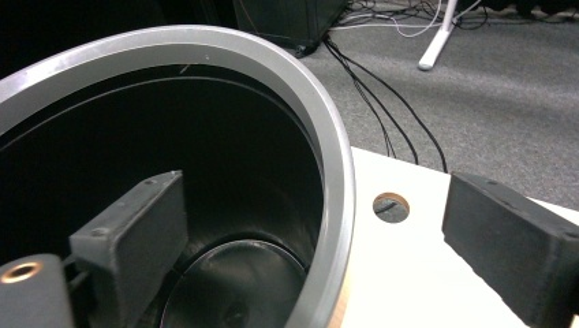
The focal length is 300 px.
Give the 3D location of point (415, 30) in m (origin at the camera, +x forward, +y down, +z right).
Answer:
(1.772, -0.798, 0.764)

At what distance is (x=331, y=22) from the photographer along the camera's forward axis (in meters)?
1.826

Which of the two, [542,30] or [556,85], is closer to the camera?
[556,85]

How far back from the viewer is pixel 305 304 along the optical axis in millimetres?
82

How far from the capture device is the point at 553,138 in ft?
3.880

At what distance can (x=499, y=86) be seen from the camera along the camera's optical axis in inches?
55.10

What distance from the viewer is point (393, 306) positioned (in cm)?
33.4

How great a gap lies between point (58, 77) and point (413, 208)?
40.5 cm

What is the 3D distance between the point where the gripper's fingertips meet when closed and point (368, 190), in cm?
33.8

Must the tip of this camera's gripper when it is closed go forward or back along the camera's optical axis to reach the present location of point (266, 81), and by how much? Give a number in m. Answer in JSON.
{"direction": "forward", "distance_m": 0.063}

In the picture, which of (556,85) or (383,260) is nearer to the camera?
(383,260)

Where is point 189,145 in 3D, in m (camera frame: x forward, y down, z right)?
(0.248, -0.015, -0.083)

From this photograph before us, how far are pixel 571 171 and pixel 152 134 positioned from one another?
1.429 metres

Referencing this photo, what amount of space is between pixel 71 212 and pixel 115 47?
5.26 inches

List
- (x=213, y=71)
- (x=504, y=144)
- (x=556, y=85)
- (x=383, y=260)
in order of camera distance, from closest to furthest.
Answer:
(x=213, y=71) → (x=383, y=260) → (x=504, y=144) → (x=556, y=85)

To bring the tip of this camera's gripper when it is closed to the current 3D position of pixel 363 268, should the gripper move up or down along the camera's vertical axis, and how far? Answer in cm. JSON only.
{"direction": "down", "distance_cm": 12.3}

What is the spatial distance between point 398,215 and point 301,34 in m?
1.517

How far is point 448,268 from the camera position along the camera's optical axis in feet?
1.153

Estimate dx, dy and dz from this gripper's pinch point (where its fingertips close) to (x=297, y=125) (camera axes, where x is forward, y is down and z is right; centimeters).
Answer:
(6.1, -2.9, -0.4)

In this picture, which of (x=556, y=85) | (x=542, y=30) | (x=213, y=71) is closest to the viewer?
(x=213, y=71)

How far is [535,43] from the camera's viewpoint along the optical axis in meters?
1.554

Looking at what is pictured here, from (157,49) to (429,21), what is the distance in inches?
80.03

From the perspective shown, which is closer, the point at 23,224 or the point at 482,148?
the point at 23,224

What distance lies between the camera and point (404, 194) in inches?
16.51

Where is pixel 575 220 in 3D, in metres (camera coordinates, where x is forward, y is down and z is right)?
(0.363, 0.070, 0.353)

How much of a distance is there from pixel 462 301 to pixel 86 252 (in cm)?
38.1

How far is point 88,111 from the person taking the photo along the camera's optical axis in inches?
8.68
